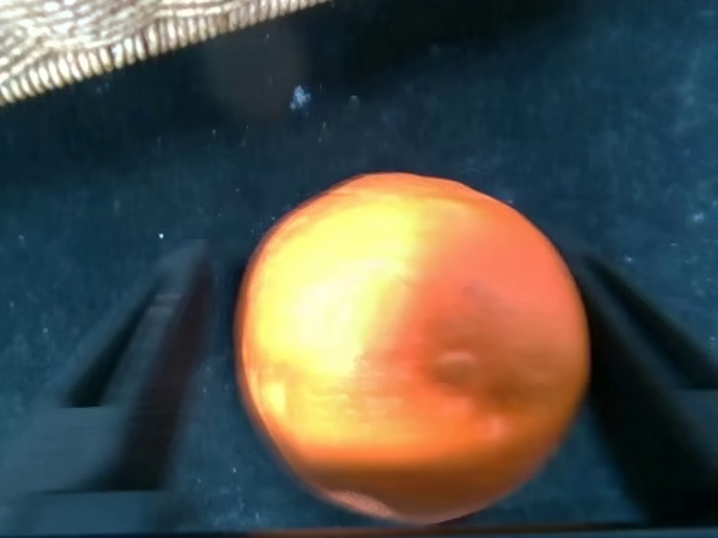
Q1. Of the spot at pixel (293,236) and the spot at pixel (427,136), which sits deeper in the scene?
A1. the spot at pixel (427,136)

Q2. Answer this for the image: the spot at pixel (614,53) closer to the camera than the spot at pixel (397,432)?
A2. no

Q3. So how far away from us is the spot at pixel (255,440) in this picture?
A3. 14.9 centimeters

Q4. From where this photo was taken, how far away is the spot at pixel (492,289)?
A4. 8.0 centimeters

